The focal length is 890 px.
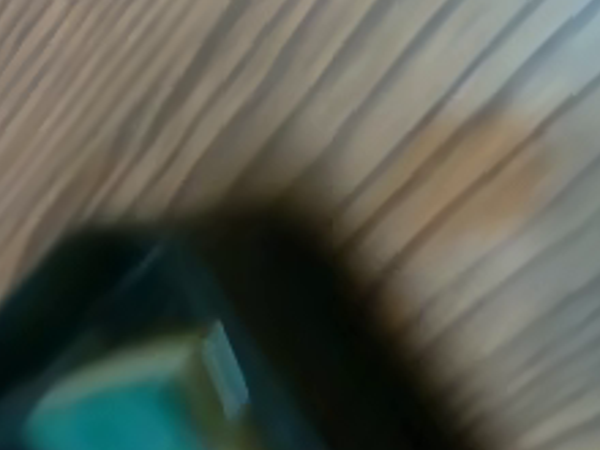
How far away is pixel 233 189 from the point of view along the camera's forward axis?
220mm

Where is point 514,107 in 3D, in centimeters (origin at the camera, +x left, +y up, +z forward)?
(-4.2, 2.3, 17.0)

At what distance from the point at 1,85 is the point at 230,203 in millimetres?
79

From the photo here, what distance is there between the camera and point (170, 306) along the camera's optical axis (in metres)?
0.23

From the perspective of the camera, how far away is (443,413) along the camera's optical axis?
0.20 metres

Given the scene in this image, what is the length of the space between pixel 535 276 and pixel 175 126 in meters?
0.10

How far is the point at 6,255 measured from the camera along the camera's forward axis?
0.915 ft

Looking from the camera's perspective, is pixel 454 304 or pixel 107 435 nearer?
pixel 454 304

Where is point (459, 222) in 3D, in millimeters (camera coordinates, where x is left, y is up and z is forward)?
(-34, 1, 184)

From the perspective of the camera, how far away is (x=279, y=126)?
206mm

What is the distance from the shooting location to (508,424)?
19.0 cm

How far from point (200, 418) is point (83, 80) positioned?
91mm

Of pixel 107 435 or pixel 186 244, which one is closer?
pixel 186 244

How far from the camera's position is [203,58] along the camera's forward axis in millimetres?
214

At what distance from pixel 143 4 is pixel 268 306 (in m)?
0.08

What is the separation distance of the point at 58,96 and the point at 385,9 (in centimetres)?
10.2

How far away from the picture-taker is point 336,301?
7.97 inches

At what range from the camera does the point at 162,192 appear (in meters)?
0.23

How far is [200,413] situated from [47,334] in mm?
47

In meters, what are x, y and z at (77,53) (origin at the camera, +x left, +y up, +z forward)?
(0.054, 0.043, 0.238)
